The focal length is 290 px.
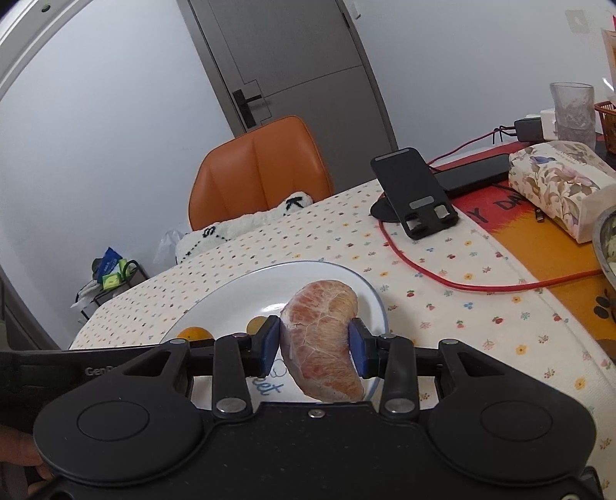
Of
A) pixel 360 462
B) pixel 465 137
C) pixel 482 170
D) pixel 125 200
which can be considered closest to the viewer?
pixel 360 462

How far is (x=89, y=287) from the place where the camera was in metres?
1.552

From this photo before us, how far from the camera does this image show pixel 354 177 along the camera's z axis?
5.669 ft

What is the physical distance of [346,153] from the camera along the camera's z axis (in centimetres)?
165.0

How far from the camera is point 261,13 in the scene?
3.869ft

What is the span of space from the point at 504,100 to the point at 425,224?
0.704 meters

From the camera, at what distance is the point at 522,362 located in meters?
0.136

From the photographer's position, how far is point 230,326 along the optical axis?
26.1cm

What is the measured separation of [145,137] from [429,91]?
1.553 m

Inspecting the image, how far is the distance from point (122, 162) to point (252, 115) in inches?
34.54

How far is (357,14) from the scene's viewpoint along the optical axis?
116.1cm

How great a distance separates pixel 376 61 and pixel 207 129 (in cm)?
103.3

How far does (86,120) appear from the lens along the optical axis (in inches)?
49.01

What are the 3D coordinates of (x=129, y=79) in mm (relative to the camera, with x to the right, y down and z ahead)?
(-1123, -1053, 1209)

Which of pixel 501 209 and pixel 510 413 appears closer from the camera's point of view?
pixel 510 413

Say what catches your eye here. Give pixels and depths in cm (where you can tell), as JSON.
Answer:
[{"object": "peeled pink pomelo segment", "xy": [322, 339], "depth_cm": 12.2}, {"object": "orange", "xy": [196, 333]}]

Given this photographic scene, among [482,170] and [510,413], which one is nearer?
[510,413]

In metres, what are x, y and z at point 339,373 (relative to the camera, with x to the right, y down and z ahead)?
(0.010, 0.050, 0.113)
